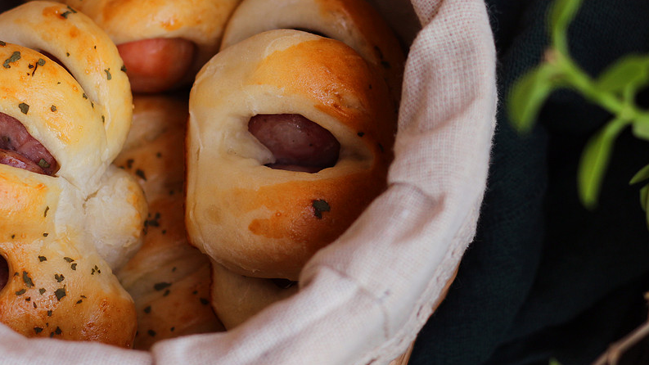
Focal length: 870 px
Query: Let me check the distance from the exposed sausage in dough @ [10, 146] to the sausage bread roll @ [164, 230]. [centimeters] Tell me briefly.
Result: ~5.7 cm
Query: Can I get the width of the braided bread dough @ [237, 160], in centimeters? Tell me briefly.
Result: The braided bread dough @ [237, 160]: about 5.7 cm.
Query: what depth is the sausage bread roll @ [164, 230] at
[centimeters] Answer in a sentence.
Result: I'd say 27.5 cm.
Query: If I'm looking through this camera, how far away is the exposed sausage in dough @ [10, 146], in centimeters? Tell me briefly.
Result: Roughly 24.3 cm.
